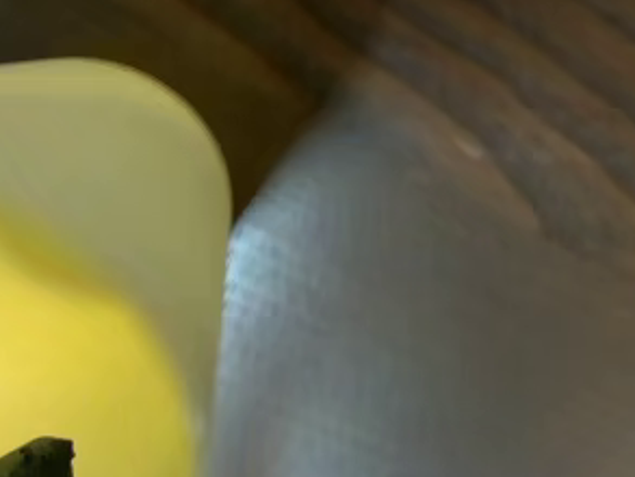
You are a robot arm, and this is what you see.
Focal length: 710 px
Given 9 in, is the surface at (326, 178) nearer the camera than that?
yes
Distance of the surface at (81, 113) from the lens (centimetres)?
15.1
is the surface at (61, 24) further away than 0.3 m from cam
no
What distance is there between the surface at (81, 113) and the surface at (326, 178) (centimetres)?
5.2
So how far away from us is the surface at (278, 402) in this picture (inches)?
7.2
